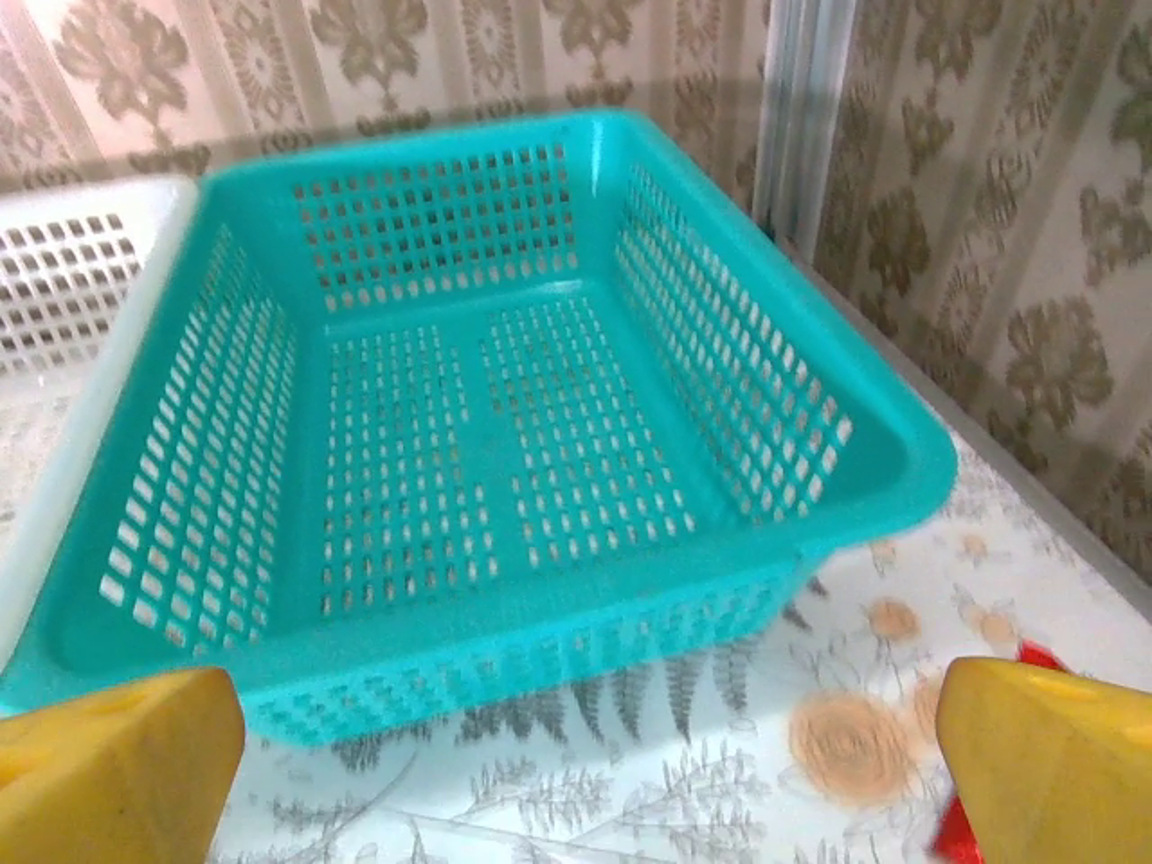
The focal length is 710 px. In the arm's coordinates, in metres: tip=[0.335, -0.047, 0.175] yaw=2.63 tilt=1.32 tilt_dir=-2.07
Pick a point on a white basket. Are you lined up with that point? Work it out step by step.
White basket: at (81, 243)
Going straight down, the gripper lands: below the image
Gap right in the image ≈ -0.281 m
Gap up in the image ≈ 0.323 m
Image right, in the arm's axes = (cos(yaw), sin(yaw)) = (cos(2.63), sin(2.63)) = (-0.872, 0.490)
Image up, in the arm's axes = (-sin(yaw), cos(yaw)) = (-0.490, -0.872)
Move = gap right × image right + gap up × image up = -0.281 × (-0.872, 0.490) + 0.323 × (-0.490, -0.872) = (0.087, -0.419) m
Target = tip + move = (0.335, -0.047) + (0.087, -0.419) = (0.422, -0.466) m
Distance to move = √(0.087² + (-0.419)²) = 0.428 m
Lined up (within 0.02 m)? 0.428 ≥ 0.02, so no
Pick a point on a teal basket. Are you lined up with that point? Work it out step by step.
Teal basket: at (490, 418)
Going straight down, the gripper lands: below the image
Gap right in the image ≈ -0.058 m
Gap up in the image ≈ 0.248 m
Image right, in the arm's axes = (cos(yaw), sin(yaw)) = (cos(2.63), sin(2.63)) = (-0.872, 0.490)
Image up, in the arm's axes = (-sin(yaw), cos(yaw)) = (-0.490, -0.872)
Move = gap right × image right + gap up × image up = -0.058 × (-0.872, 0.490) + 0.248 × (-0.490, -0.872) = (-0.071, -0.245) m
Target = tip + move = (0.335, -0.047) + (-0.071, -0.245) = (0.264, -0.292) m
Distance to move = √((-0.071)² + (-0.245)²) = 0.255 m
Lined up (within 0.02 m)? 0.255 ≥ 0.02, so no
